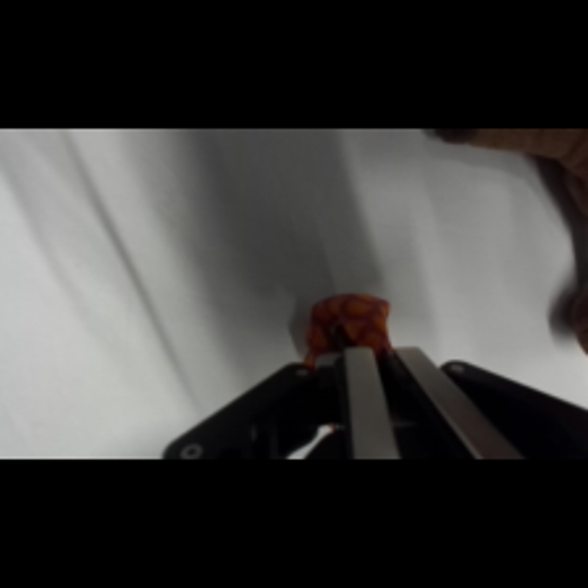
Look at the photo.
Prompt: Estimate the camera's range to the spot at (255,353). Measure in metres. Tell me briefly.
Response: The spot at (255,353) sits 0.202 metres from the camera.

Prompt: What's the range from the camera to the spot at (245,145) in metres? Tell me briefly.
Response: The distance from the camera to the spot at (245,145) is 0.177 metres.

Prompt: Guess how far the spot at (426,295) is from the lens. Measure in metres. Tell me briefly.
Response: The spot at (426,295) is at a depth of 0.203 metres.

